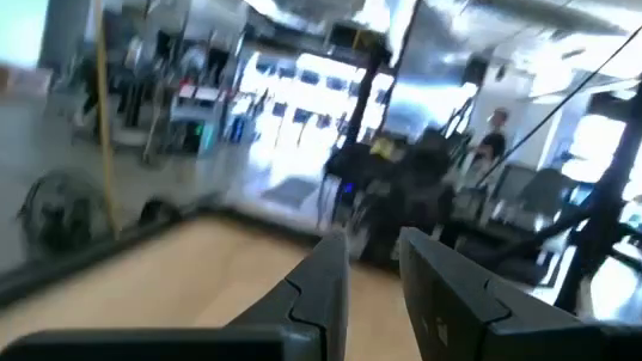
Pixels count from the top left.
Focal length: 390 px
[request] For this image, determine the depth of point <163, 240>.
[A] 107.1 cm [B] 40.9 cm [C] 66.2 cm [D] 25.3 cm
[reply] [C] 66.2 cm
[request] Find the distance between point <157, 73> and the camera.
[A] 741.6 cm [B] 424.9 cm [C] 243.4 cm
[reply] [B] 424.9 cm
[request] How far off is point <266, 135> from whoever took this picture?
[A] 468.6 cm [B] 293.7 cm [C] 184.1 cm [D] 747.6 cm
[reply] [A] 468.6 cm
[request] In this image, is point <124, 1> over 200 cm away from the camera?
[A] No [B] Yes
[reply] [B] Yes
